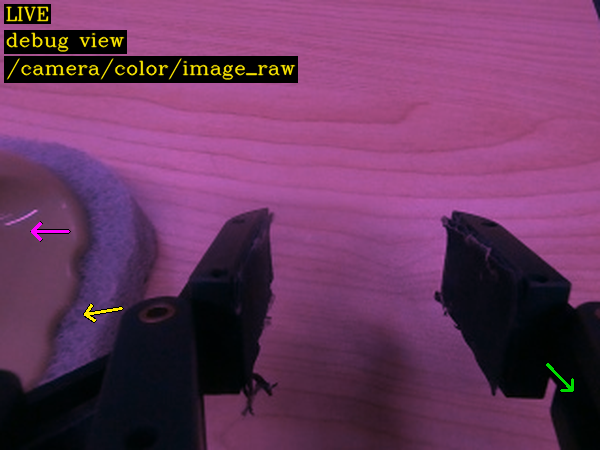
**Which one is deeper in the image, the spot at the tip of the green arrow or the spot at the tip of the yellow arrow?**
The spot at the tip of the yellow arrow.

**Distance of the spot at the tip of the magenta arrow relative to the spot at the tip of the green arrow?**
12.6 cm.

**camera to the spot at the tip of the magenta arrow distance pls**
11.0 cm.

